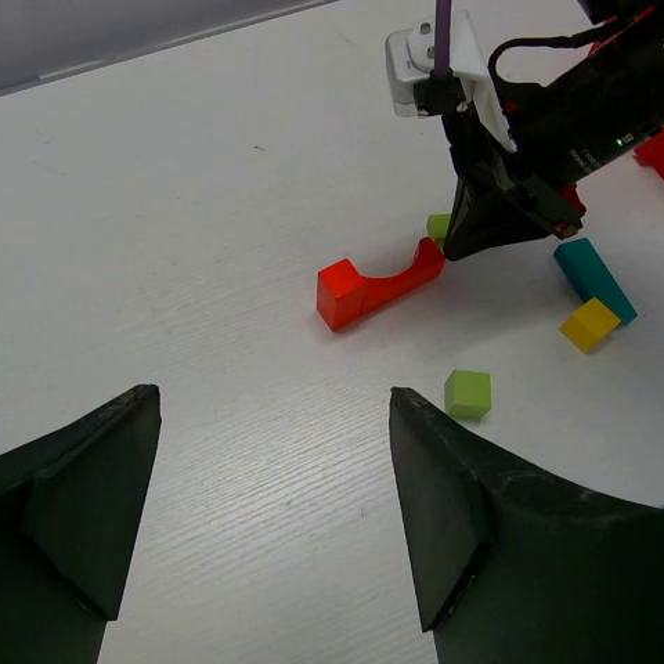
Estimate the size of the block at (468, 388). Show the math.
True span ~ 3.2 cm
Opposite edges: (468, 371), (468, 418)
Span in the image = 418 - 371 = 47 px
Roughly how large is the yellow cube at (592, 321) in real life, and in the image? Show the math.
True span ~ 3.3 cm
Opposite edges: (573, 342), (607, 307)
Span in the image = sqrt((607 - 573)**2 + (342 - 307)**2) = 49 px
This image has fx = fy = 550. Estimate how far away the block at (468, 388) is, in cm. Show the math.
Depth = focal length * true span / span in the image = 550 * 3.2 / 47 = 37.4 cm
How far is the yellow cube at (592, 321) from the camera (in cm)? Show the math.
Depth = focal length * true span / span in the image = 550 * 3.3 / 49 = 37.0 cm
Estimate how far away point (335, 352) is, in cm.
40.4
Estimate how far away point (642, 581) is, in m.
0.044
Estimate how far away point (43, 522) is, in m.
0.083
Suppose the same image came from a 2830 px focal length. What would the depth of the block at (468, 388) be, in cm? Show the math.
Depth = focal length * true span / span in the image = 2830 * 3.2 / 47 = 192.7 cm
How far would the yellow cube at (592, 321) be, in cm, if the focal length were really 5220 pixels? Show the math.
Depth = focal length * true span / span in the image = 5220 * 3.3 / 49 = 351.6 cm
